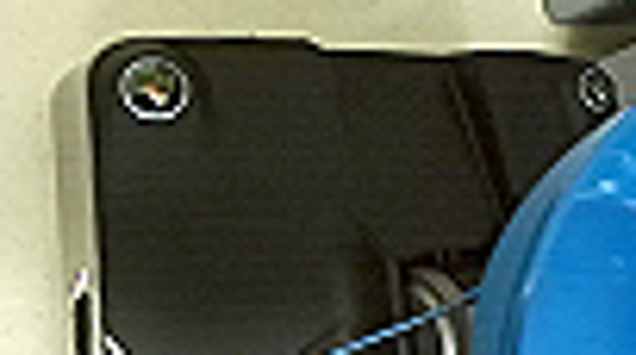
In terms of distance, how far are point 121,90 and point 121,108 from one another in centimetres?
1.5

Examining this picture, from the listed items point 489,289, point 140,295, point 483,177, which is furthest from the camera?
point 483,177

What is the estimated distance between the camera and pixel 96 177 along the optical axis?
469 millimetres

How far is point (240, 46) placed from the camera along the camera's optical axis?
535 mm

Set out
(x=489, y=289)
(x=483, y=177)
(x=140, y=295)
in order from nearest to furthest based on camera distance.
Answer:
1. (x=489, y=289)
2. (x=140, y=295)
3. (x=483, y=177)

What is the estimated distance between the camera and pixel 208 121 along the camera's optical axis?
507mm

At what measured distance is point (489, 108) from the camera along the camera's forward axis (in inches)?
24.70

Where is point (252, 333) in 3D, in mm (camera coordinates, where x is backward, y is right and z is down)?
(-468, -51, 124)

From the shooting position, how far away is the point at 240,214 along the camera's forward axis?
1.615 feet

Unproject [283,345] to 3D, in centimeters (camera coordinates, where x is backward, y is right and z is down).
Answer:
(-47.1, -2.6, 13.6)

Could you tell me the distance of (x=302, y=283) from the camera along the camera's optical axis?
488 millimetres

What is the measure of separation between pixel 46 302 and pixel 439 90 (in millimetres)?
495

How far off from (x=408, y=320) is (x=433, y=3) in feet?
1.77

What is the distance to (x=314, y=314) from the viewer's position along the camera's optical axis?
48.3 centimetres

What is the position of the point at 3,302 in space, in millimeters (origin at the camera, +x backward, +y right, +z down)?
(-678, -343, 136)

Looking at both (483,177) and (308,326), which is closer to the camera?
(308,326)

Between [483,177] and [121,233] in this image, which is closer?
[121,233]

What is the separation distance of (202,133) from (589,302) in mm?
380

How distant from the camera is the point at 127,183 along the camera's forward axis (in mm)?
475

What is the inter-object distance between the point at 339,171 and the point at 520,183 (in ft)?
0.72

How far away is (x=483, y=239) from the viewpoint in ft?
1.98

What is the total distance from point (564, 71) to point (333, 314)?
0.45 m

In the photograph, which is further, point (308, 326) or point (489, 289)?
point (308, 326)
